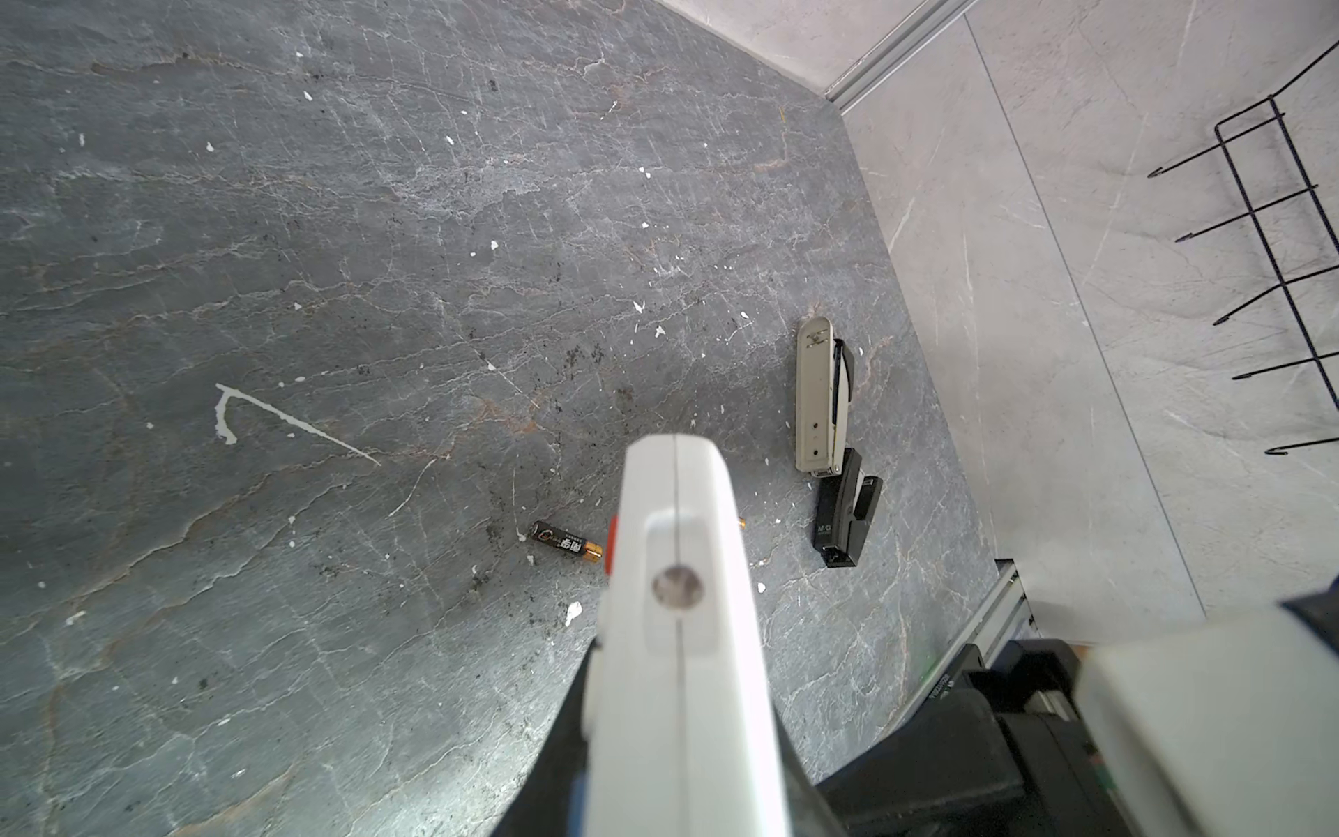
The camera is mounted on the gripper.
Prompt: What is the length of the stapler at (848, 495) at its widest or tallest, whichever is longer? Round it.
Response: 10 centimetres

Prompt: What's the minimum gripper opening that fits around the stapler at (848, 495)? Round it.
Response: 5 centimetres

